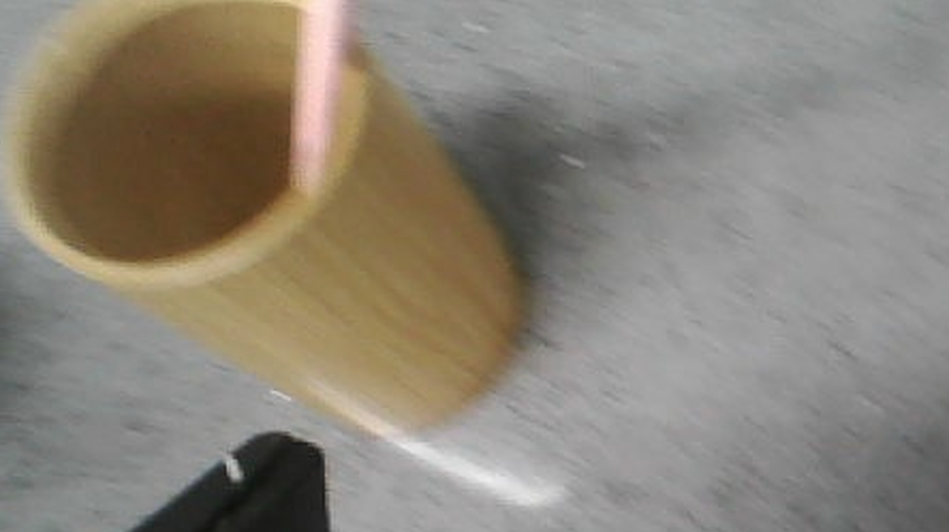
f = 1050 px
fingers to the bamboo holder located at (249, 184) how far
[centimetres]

Roughly 21.5 cm.

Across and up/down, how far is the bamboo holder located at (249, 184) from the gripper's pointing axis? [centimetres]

11.0 cm left / 2.6 cm down.

